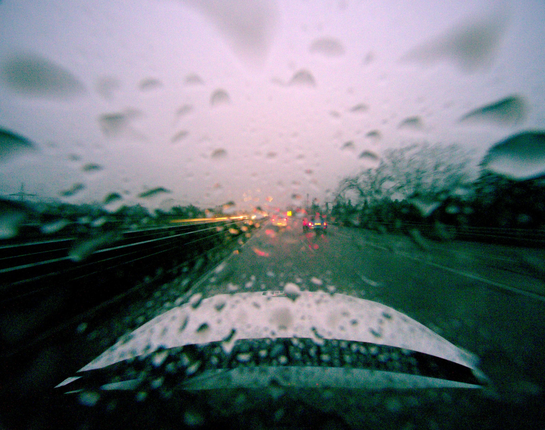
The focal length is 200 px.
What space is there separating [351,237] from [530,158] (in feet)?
122

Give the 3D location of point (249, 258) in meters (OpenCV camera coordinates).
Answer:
(-0.95, 1.56, 7.18)

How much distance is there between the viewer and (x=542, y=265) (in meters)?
5.85

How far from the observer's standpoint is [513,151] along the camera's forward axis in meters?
31.9

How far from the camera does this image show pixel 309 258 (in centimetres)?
688

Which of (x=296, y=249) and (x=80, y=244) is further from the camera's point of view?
(x=296, y=249)

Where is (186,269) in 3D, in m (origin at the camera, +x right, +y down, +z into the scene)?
(-2.59, 1.59, 5.90)

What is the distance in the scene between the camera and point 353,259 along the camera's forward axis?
6.84 m

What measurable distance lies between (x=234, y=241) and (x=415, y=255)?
28.9ft

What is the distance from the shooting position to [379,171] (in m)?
33.5

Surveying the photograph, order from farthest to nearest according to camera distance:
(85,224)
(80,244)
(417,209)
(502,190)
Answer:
(417,209)
(502,190)
(85,224)
(80,244)

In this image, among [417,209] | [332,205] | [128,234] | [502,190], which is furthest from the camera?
[417,209]

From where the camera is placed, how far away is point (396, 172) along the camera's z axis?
1189 inches

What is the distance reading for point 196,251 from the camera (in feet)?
24.7

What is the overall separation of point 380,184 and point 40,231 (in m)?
36.2

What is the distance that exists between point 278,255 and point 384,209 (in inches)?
896

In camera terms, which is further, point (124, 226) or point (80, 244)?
point (124, 226)

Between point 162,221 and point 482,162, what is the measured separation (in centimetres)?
4795

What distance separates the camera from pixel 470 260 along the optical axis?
660 cm

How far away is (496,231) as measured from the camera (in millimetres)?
11140

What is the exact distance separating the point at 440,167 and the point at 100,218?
42257 mm

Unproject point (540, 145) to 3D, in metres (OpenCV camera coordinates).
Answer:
(37.65, -9.63, 29.11)

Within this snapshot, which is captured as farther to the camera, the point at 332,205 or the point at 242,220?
the point at 242,220
